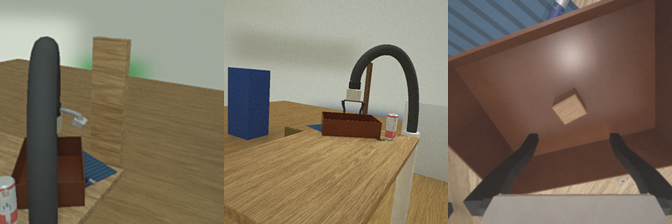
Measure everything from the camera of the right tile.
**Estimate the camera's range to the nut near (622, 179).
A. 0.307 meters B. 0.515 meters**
A

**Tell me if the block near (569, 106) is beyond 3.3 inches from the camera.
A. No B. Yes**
B

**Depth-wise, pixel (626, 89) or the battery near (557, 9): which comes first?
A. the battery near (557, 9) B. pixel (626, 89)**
A

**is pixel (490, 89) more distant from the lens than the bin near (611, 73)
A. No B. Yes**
B

